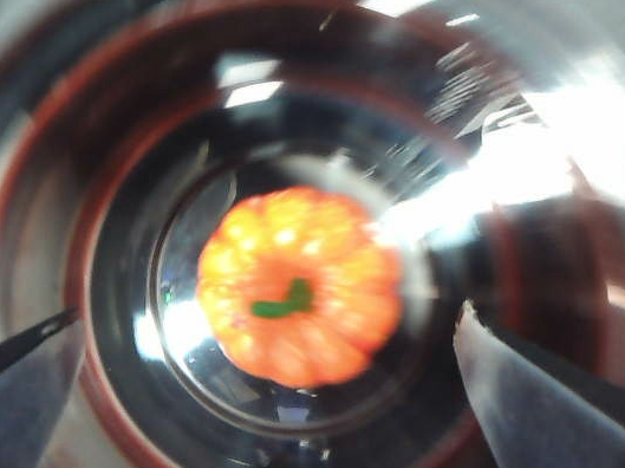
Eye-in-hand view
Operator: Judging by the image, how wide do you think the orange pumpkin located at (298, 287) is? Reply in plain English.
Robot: I'd put it at 71 mm.
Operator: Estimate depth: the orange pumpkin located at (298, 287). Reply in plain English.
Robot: It's roughly 186 mm from the lens.
